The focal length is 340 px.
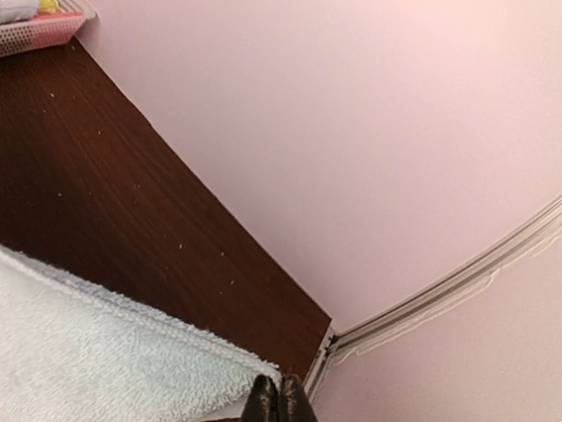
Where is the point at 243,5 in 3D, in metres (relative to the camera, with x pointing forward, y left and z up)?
(0.520, 0.064, 0.366)

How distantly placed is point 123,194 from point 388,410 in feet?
1.82

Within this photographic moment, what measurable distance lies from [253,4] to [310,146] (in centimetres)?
27.6

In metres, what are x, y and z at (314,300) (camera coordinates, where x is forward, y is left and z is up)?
(0.700, -0.071, -0.191)

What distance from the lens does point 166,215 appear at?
0.58m

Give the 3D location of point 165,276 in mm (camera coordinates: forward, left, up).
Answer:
(506, 183, -105)

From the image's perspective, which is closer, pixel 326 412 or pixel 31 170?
pixel 31 170

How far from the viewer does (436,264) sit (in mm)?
565

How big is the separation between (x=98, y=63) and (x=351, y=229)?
70.4 centimetres

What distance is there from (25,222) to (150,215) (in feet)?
0.72

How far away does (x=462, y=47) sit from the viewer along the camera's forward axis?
414mm

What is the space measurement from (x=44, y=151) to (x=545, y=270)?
825 mm

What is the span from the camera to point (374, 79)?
49.1cm

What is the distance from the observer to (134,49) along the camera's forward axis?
0.64 m

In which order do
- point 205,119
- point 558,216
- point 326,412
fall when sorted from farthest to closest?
point 205,119 → point 326,412 → point 558,216

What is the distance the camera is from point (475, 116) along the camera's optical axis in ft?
1.46

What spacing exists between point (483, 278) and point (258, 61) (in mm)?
548

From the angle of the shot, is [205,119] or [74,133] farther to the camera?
[205,119]

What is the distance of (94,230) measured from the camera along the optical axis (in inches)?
18.22

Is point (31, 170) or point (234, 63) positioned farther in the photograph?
point (234, 63)

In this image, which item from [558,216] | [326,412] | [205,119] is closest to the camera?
[558,216]

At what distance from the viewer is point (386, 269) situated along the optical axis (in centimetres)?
60.8

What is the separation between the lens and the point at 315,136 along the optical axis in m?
0.57
